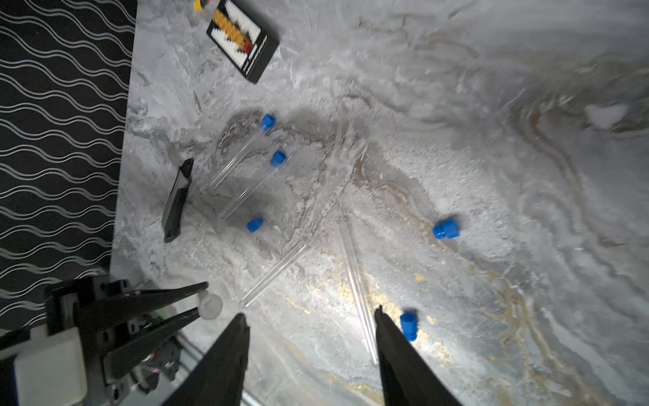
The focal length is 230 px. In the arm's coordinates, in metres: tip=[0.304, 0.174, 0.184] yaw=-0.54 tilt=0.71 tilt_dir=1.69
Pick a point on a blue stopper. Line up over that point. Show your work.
Blue stopper: at (445, 230)
Where the gripper would land: (390, 260)
Gap right in the image ≈ 0.053 m
Gap up in the image ≈ 0.033 m
Image right, in the arm's axes = (cos(yaw), sin(yaw)) = (cos(-0.54), sin(-0.54)) = (0.858, -0.514)
Image up, in the arm's axes = (-sin(yaw), cos(yaw)) = (0.514, 0.858)
Move = gap right * image right + gap up * image up = 0.053 * (0.858, -0.514) + 0.033 * (0.514, 0.858) = (0.062, 0.001) m
Goal = tip + move = (0.304, 0.174) + (0.062, 0.001) = (0.366, 0.175) m
Length of the move = sqrt(0.062^2 + 0.001^2) = 0.062 m
Already lined up (within 0.02 m)? 0.062 >= 0.02, so no
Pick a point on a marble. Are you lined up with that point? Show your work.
Marble: at (427, 102)
Where the gripper would land: (390, 260)
Gap right in the image ≈ 0.041 m
Gap up in the image ≈ 0.156 m
Image right, in the arm's axes = (cos(yaw), sin(yaw)) = (cos(-0.54), sin(-0.54)) = (0.858, -0.514)
Image up, in the arm's axes = (-sin(yaw), cos(yaw)) = (0.514, 0.858)
Move = gap right * image right + gap up * image up = 0.041 * (0.858, -0.514) + 0.156 * (0.514, 0.858) = (0.115, 0.113) m
Goal = tip + move = (0.304, 0.174) + (0.115, 0.113) = (0.419, 0.287) m
Length of the move = sqrt(0.115^2 + 0.113^2) = 0.161 m
Lined up (within 0.02 m)? 0.161 >= 0.02, so no
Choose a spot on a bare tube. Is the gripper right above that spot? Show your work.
Bare tube: at (282, 265)
Where the gripper would land: (390, 260)
Gap right in the image ≈ -0.144 m
Gap up in the image ≈ -0.019 m
Image right, in the arm's axes = (cos(yaw), sin(yaw)) = (cos(-0.54), sin(-0.54)) = (0.858, -0.514)
Image up, in the arm's axes = (-sin(yaw), cos(yaw)) = (0.514, 0.858)
Move = gap right * image right + gap up * image up = -0.144 * (0.858, -0.514) + (-0.019) * (0.514, 0.858) = (-0.133, 0.058) m
Goal = tip + move = (0.304, 0.174) + (-0.133, 0.058) = (0.171, 0.232) m
Length of the move = sqrt((-0.133)^2 + 0.058^2) = 0.145 m
Lined up (within 0.02 m)? 0.145 >= 0.02, so no
